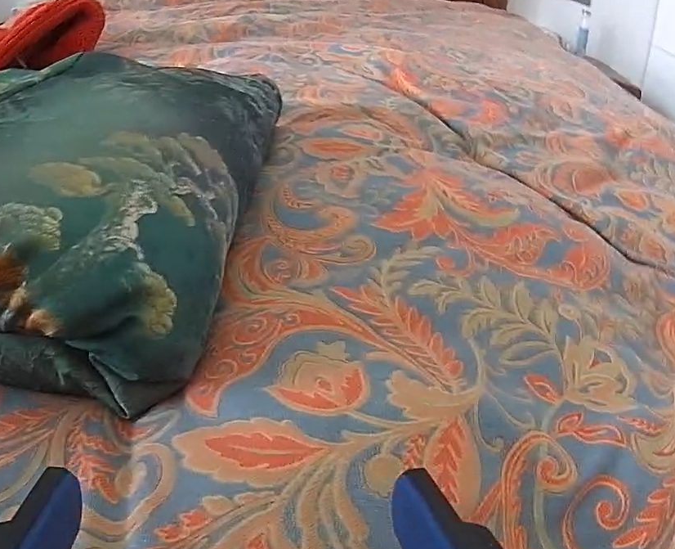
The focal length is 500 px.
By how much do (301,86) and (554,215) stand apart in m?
0.32

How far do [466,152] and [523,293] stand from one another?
23.7 centimetres

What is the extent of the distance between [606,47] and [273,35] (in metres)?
1.78

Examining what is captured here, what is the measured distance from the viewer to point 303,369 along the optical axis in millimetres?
218

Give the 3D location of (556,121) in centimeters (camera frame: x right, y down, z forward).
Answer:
(27.8, -19.2, 56.9)

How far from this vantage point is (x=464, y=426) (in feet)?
0.65

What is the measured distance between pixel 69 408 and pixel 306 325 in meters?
0.12

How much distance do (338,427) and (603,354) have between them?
0.520 ft

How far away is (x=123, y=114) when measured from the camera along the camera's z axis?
0.898 feet

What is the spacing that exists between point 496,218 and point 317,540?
0.26m

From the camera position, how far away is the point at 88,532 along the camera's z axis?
14.5cm

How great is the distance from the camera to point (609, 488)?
0.604ft

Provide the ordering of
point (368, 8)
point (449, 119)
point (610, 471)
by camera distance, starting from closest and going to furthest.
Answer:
point (610, 471) < point (449, 119) < point (368, 8)

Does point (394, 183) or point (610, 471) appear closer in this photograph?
point (610, 471)

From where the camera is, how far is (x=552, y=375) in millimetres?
229

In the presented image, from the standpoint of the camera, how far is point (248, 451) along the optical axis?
0.592 feet

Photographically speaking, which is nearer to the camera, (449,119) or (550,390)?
(550,390)

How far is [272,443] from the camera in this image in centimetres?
18.5

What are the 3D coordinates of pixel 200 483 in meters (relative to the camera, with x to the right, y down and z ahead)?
(-0.048, 0.076, 0.166)

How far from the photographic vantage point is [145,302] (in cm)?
20.1

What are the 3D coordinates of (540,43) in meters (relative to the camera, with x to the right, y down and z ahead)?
(0.544, -0.590, 1.127)

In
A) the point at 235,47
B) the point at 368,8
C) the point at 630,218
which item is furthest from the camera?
the point at 368,8
